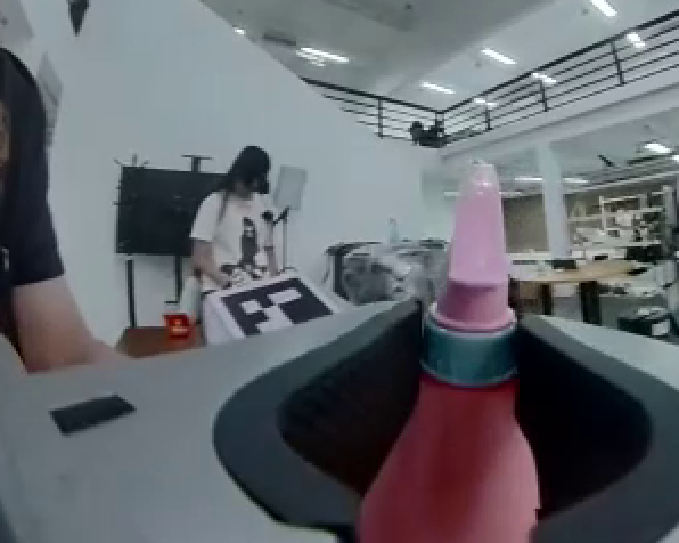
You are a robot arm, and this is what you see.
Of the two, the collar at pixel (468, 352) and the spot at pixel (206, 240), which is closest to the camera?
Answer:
collar at pixel (468, 352)
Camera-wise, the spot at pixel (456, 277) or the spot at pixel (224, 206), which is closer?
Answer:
spot at pixel (456, 277)
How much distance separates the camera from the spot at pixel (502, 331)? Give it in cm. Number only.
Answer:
8.7
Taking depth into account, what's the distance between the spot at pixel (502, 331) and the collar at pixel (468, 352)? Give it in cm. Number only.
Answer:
1.0
